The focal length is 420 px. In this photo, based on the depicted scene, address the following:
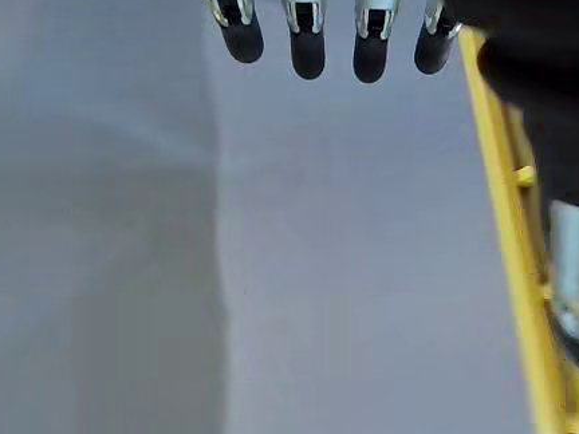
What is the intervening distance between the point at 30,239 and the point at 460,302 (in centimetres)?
59.5

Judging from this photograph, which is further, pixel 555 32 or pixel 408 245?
pixel 408 245

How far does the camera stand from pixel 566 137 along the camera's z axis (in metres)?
0.07

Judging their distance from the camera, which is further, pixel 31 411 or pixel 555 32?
pixel 31 411

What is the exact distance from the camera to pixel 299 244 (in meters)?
0.60

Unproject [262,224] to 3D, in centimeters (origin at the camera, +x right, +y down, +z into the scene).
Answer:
(-3.7, 1.0, 59.5)

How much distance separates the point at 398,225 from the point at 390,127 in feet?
0.55

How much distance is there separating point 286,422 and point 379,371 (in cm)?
14.5

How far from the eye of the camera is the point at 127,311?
0.55 metres

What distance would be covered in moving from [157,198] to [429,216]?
1.350ft

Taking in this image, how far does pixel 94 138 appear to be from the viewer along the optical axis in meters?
0.57

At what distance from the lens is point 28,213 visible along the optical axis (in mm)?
536

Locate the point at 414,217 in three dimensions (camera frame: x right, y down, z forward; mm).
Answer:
(203, 1, 655)

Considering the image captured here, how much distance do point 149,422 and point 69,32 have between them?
20.02 inches

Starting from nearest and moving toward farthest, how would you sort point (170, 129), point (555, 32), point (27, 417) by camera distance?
1. point (555, 32)
2. point (27, 417)
3. point (170, 129)

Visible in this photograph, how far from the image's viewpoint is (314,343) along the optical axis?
0.57 metres

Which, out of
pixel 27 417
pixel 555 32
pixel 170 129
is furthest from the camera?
pixel 170 129

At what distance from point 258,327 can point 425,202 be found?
33.1 centimetres

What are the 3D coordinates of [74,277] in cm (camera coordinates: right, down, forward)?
(-25.4, 7.3, 53.9)

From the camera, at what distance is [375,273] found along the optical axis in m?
0.62

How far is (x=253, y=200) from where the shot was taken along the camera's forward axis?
60.2cm

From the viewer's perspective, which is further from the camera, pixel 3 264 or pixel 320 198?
pixel 320 198

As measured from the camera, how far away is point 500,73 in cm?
7.4
